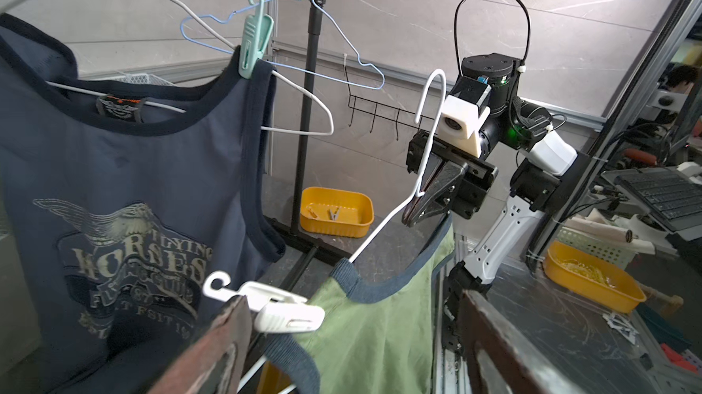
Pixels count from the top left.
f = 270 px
Aligning with the white clothespin near <287, 315>. Lateral correction? Vertical correction (inches)? Return JSON. Positive means right and down.
Answer:
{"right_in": -1.5, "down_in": 2.3}
Is the white clothespin near <287, 315> beyond where the jaws end up after a 0.6 in advance along their pointing direction? Return JSON.
Answer:
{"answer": true}
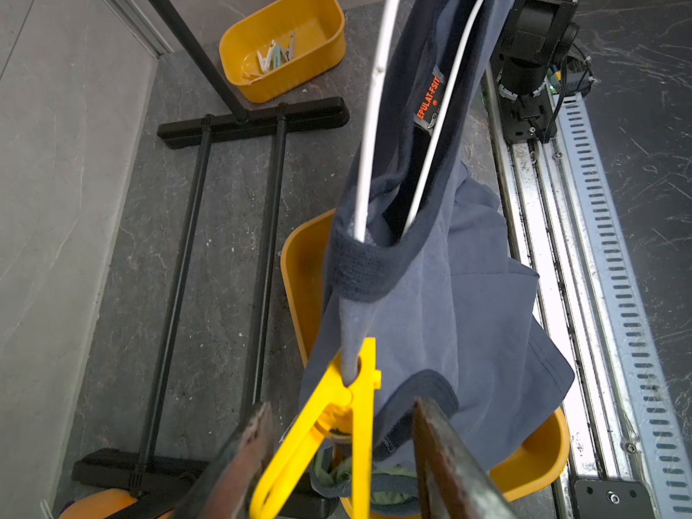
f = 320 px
Aligning with the yellow clothespin near <339, 407>. Lateral correction? Vertical correction (inches)? Return JSON. Use signs: + is right and down.
Answer:
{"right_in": 0.0, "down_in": -0.4}
